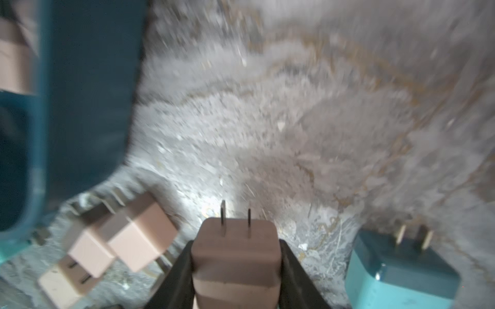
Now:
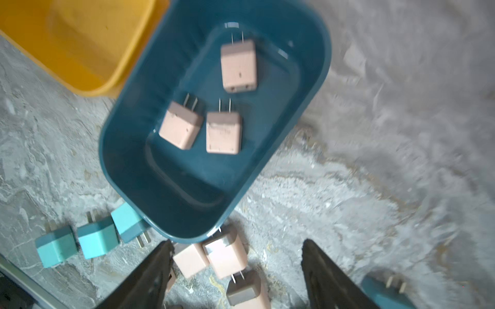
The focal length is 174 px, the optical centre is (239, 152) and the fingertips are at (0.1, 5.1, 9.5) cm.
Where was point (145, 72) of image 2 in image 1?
out of view
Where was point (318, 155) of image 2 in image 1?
[249, 36]
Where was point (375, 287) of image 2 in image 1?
[377, 248]
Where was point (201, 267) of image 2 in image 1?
[108, 260]
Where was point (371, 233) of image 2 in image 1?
[364, 157]
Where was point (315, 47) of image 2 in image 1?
out of view
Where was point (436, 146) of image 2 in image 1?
out of view
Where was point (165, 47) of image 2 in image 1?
out of view
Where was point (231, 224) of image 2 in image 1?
[147, 191]
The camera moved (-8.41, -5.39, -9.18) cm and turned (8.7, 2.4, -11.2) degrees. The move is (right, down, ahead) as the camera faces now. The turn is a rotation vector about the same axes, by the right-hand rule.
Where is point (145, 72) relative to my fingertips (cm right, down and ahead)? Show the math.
In image 1: out of view, so can't triangulate
Depth ~ 18.8 cm
Right of the camera ~ -10.2 cm
Down from the camera ~ -8.1 cm
From the fingertips = (right, down, depth) - fingertips = (-10.2, -8.1, 18.8) - (0.1, 5.1, 9.5) = (-10.3, -13.2, 9.3) cm
Between the fingers? no
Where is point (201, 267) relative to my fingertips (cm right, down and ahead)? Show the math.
In image 1: (108, 260)
Lens distortion: small
Without the rotation = (108, 260) rotated by (-8.7, -2.4, 11.2) degrees = (57, 272)
Parallax in x = 57 - 201 = -144 px
Pixels from centre = 57 - 239 = -182 px
Depth = (focal length * move right - pixels from centre * move ahead) / parallax = (174 * (-8.41) - (-182) * (-9.18)) / (-144) = (-1463.34 - 1670.76) / (-144) = -3134.1 / (-144) = 21.8 cm
Right of the camera ~ -4.8 cm
Down from the camera ~ 13.5 cm
From the fingertips = (right, down, depth) - fingertips = (-4.8, 13.5, 21.8) - (0.1, 5.1, 9.5) = (-4.9, 8.4, 12.3) cm
Between the fingers? no
